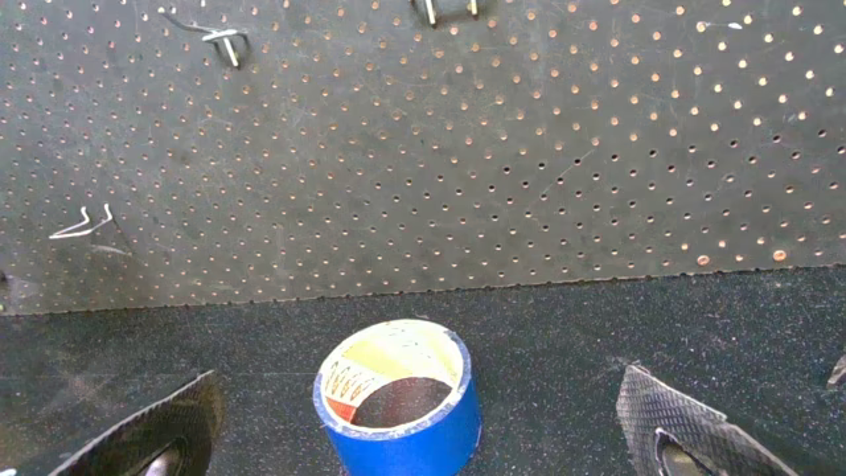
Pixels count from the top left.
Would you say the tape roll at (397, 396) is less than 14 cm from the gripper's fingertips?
No

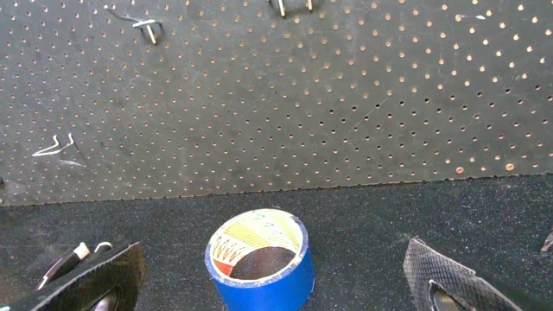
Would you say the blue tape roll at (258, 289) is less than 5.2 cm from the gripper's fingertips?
No

